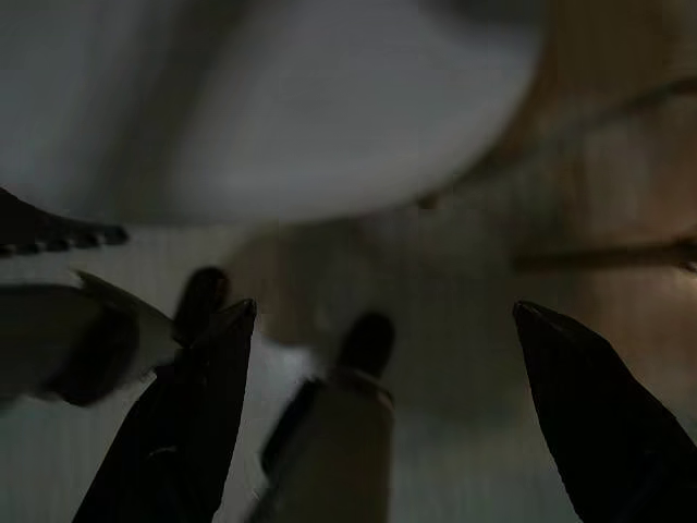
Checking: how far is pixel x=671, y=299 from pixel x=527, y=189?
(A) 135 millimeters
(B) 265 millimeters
(B)
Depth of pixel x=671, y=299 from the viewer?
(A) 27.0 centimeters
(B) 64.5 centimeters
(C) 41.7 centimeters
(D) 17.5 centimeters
(B)
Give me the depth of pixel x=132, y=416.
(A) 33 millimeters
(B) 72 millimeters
(B)
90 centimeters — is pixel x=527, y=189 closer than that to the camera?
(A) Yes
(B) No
(A)
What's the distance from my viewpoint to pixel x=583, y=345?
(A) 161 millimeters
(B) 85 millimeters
(B)
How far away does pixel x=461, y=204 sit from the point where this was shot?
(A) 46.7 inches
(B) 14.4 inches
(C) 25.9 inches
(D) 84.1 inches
(C)
